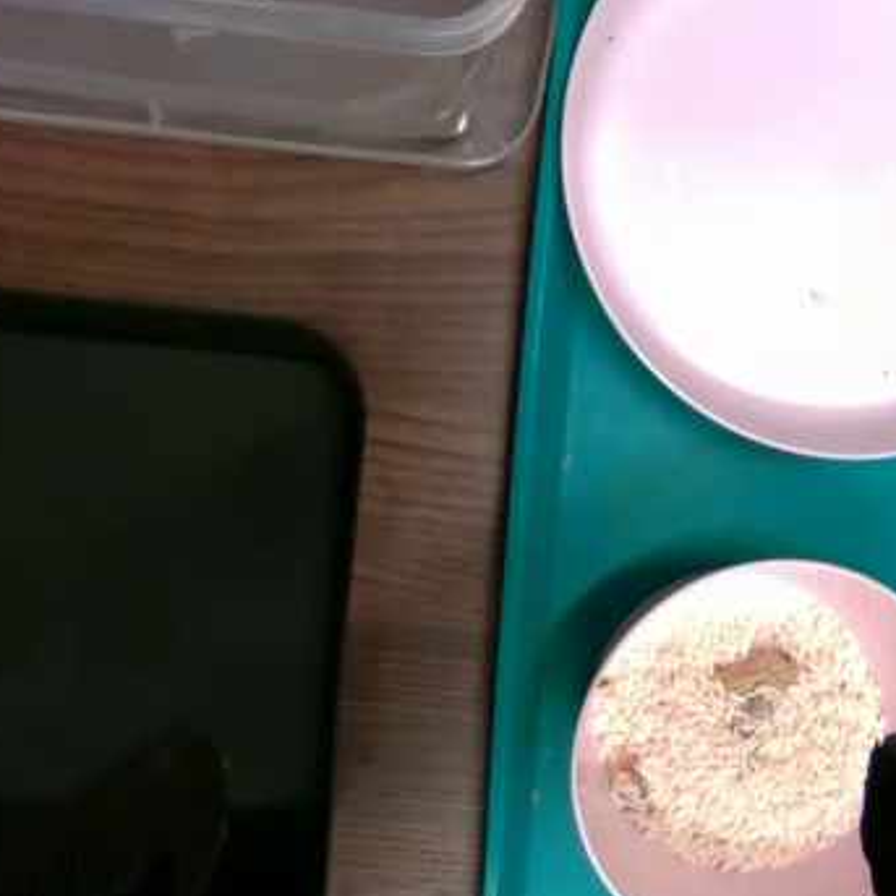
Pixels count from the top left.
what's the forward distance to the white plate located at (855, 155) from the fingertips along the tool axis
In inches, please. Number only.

8.8

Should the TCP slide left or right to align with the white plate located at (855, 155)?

right

